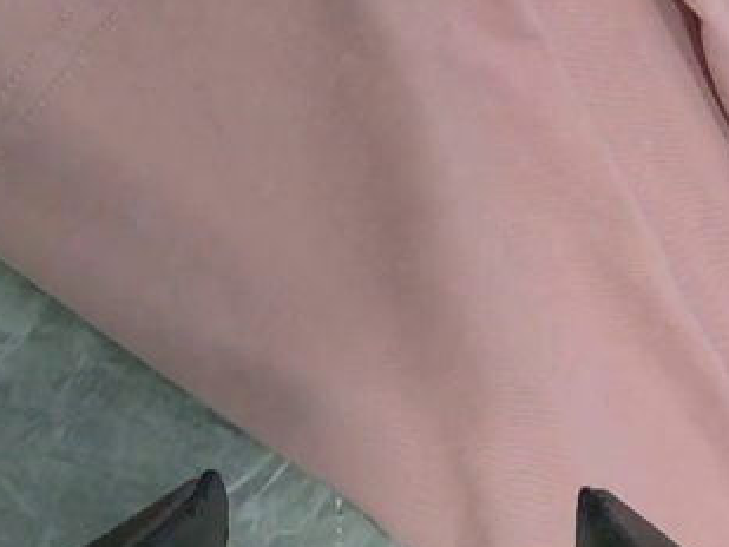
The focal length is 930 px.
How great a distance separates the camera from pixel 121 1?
0.671ft

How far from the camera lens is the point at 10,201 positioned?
19.9cm

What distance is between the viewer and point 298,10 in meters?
0.221

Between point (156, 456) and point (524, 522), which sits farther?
point (524, 522)

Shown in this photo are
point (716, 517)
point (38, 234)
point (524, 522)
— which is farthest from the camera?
point (716, 517)

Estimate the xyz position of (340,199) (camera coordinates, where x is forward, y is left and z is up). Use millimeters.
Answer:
(234, 5, 18)

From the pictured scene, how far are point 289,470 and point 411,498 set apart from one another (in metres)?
0.039

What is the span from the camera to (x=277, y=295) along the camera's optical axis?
23.1 centimetres

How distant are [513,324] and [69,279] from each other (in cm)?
12.4

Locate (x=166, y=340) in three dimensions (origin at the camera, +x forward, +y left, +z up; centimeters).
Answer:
(22.0, 4.6, -1.6)

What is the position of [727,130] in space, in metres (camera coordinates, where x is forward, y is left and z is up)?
(0.300, -0.118, 0.046)

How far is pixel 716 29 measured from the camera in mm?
278

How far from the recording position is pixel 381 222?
0.791 ft

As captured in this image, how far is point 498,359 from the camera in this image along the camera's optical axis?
0.882ft

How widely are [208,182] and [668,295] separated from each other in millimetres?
155

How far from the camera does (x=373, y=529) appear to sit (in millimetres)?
267

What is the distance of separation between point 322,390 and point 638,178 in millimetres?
120

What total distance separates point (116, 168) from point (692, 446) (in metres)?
0.220

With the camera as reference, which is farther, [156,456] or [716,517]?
[716,517]

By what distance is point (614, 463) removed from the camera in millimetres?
302

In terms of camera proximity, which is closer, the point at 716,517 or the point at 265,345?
the point at 265,345

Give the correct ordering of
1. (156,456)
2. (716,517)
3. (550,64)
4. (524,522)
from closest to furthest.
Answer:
1. (156,456)
2. (550,64)
3. (524,522)
4. (716,517)

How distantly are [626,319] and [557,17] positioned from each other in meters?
0.094
